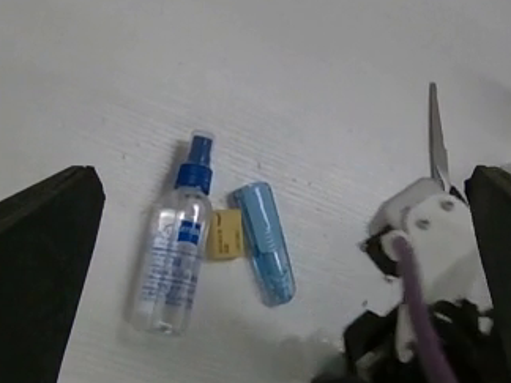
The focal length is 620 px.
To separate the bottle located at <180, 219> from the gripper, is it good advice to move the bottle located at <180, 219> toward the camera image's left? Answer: yes
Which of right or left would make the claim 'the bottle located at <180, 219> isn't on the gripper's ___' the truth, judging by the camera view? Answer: right
